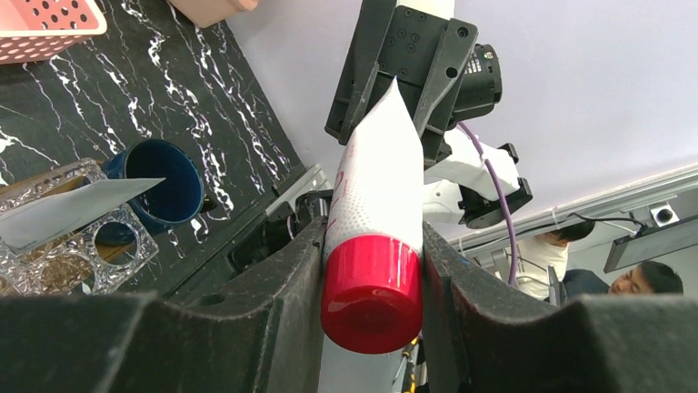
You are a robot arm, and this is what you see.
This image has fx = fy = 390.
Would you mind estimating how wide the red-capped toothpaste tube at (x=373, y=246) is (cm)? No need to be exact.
3
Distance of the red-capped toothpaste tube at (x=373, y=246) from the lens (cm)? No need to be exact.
11
